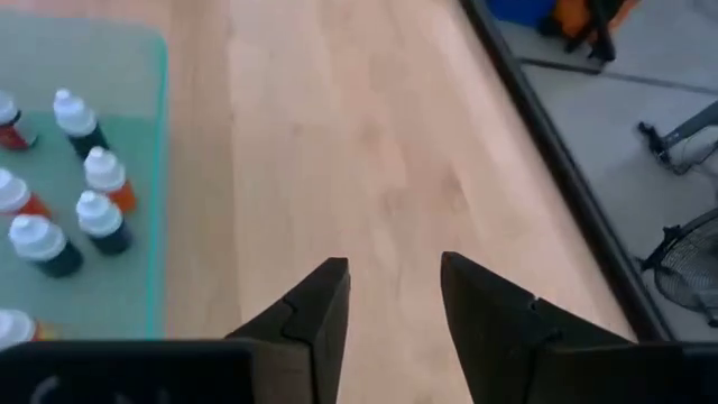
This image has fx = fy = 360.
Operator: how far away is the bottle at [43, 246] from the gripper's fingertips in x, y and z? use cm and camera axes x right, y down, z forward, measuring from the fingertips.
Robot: [-16.5, 0.3, 6.4]
